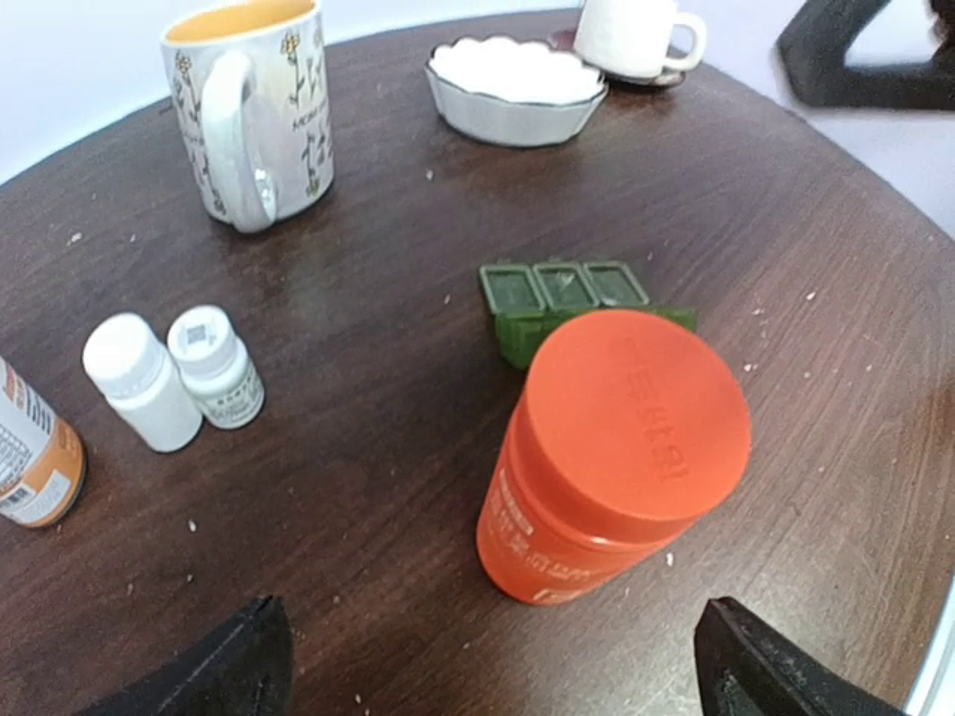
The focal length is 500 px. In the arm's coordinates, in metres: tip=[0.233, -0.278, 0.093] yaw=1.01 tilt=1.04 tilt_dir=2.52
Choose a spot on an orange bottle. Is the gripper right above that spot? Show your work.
Orange bottle: at (628, 436)
Spot straight below the gripper: (470, 653)
Offset right in the picture ≈ 0.024 m
Offset up in the picture ≈ 0.035 m
Picture right, in the arm's axes = (cos(yaw), sin(yaw)) = (cos(1.01), sin(1.01)) = (0.532, 0.847)
Picture up, in the arm's axes = (-sin(yaw), cos(yaw)) = (-0.847, 0.532)
Move = offset right × picture right + offset up × picture up = 0.024 × (0.532, 0.847) + 0.035 × (-0.847, 0.532) = (-0.017, 0.039) m
Target = tip + move = (0.233, -0.278) + (-0.017, 0.039) = (0.216, -0.239) m
Distance to move = √((-0.017)² + 0.039²) = 0.043 m
Lined up (within 0.02 m)? 0.043 ≥ 0.02, so no
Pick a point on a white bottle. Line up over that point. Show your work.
White bottle: at (127, 364)
Spot straight below the gripper: (470, 653)
Offset right in the picture ≈ -0.128 m
Offset up in the picture ≈ 0.074 m
Picture right, in the arm's axes = (cos(yaw), sin(yaw)) = (cos(1.01), sin(1.01)) = (0.532, 0.847)
Picture up, in the arm's axes = (-sin(yaw), cos(yaw)) = (-0.847, 0.532)
Move = offset right × picture right + offset up × picture up = -0.128 × (0.532, 0.847) + 0.074 × (-0.847, 0.532) = (-0.131, -0.069) m
Target = tip + move = (0.233, -0.278) + (-0.131, -0.069) = (0.102, -0.347) m
Distance to move = √((-0.131)² + (-0.069)²) = 0.148 m
Lined up before the move (within 0.02 m)? 0.148 ≥ 0.02, so no
